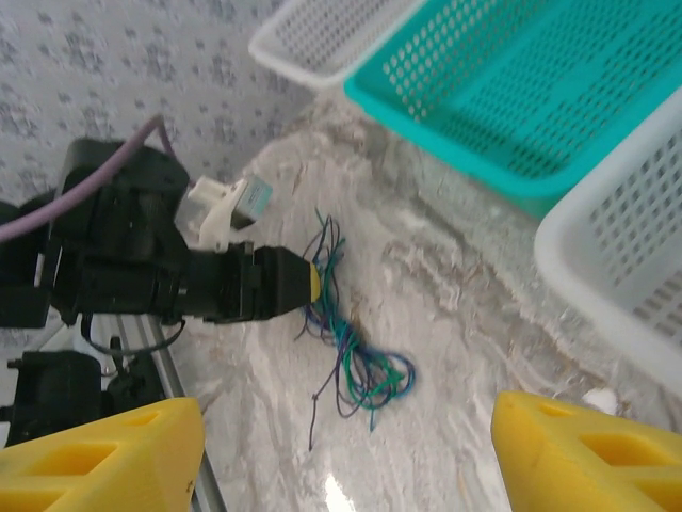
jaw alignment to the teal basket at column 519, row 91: 7.3 inches to the right, 1.7 inches up.
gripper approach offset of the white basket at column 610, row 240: 6.7 inches.
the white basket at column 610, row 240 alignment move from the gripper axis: 6.6 inches to the right, 1.2 inches down.
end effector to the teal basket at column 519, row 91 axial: 15.5 inches.
